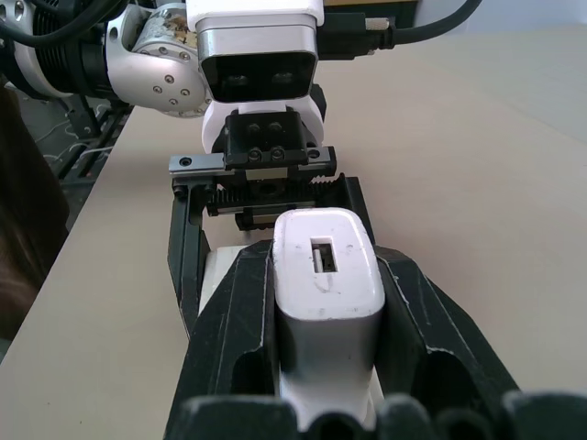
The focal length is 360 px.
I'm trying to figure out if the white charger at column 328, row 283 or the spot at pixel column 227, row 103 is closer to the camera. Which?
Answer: The white charger at column 328, row 283
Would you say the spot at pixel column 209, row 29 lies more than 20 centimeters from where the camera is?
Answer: No
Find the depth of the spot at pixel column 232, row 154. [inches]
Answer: 6.1 inches
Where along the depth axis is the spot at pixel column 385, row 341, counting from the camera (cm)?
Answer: 7.3 centimeters
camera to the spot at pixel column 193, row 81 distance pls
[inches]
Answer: 8.8 inches
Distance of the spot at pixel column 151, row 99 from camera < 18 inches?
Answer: Yes
